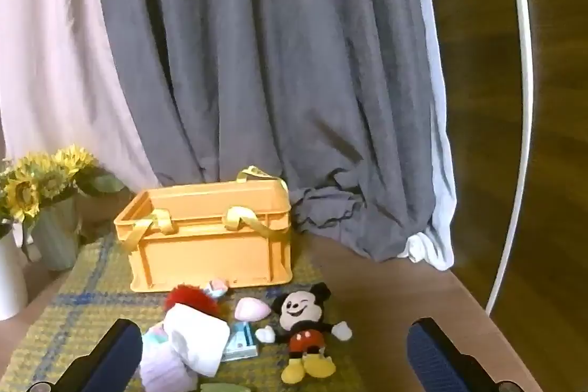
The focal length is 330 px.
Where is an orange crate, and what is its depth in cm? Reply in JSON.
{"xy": [196, 234], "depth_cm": 50.5}
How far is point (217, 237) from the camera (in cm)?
51.9
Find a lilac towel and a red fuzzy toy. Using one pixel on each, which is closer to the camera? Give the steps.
Lilac towel: at (163, 373), depth ≈ 33.0 cm
Red fuzzy toy: at (184, 294), depth ≈ 42.7 cm
Depths: 33.0 < 42.7
Answer: lilac towel
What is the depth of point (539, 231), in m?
0.323
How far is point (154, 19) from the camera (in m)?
0.566
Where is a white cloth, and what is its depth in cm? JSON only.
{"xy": [432, 244], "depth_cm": 60.6}
